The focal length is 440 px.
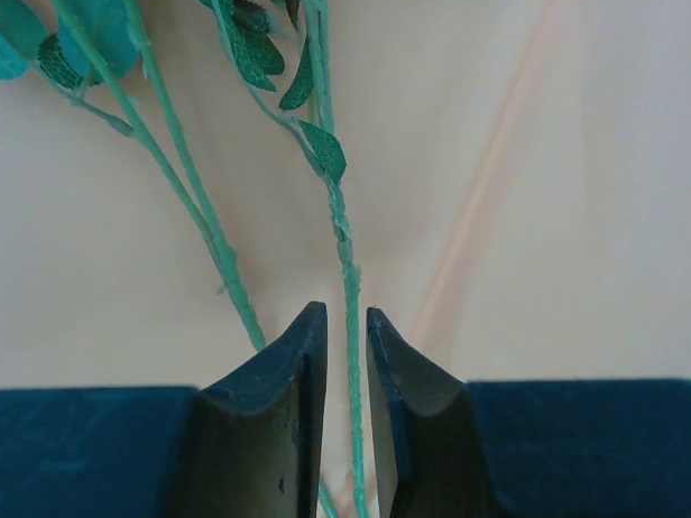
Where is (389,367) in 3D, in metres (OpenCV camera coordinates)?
(0.009, 0.022, 0.091)

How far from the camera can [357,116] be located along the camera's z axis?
0.582ft

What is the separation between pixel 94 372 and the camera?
176mm

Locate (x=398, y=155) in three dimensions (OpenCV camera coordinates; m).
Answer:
(0.022, -0.042, 0.180)

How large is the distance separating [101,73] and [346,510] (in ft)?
0.644

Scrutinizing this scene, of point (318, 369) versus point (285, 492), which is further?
point (318, 369)

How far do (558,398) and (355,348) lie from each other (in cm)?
15.1

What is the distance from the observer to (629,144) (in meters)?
0.188

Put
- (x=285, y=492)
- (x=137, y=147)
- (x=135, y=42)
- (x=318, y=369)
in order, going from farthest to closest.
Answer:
(x=137, y=147) > (x=135, y=42) > (x=318, y=369) > (x=285, y=492)

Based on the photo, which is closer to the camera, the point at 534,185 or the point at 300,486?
the point at 300,486

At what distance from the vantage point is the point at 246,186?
17.5cm

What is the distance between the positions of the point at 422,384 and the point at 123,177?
0.147m

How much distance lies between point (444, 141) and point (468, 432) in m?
0.164

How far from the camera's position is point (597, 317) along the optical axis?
192mm

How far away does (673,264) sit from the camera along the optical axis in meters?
0.194

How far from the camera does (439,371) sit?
0.089 metres

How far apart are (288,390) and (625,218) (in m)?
0.178

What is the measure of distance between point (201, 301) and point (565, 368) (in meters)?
0.159

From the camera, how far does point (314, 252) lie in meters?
0.179

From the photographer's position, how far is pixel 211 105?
172 mm

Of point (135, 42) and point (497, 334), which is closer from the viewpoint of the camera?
point (135, 42)

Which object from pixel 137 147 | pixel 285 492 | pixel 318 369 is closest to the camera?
pixel 285 492

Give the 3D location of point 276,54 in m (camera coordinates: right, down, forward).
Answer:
(-0.026, -0.076, 0.163)
